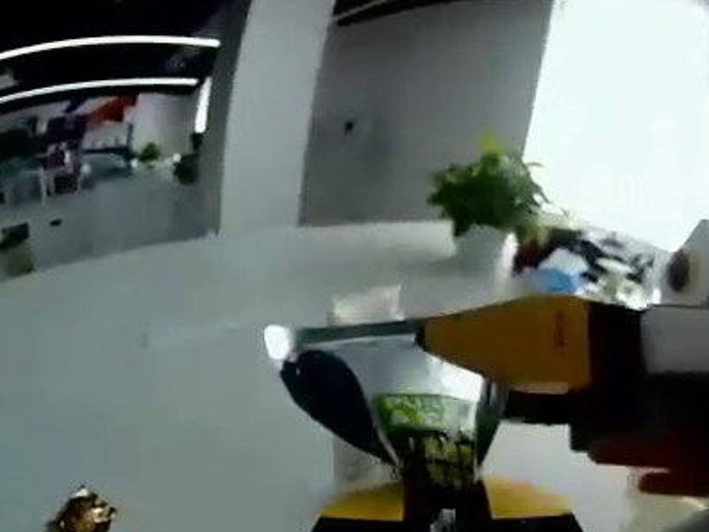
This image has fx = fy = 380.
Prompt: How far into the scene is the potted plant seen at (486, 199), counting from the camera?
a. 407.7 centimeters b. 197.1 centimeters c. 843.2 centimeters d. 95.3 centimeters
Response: d.

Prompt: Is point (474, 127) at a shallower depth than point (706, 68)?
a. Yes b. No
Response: b.

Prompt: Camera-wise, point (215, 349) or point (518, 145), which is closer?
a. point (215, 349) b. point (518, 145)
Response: a.

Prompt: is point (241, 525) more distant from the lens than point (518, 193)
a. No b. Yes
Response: a.

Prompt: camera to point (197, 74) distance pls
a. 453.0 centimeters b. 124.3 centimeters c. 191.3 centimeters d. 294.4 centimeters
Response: a.

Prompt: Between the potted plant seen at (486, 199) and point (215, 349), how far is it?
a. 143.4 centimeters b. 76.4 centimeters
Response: b.

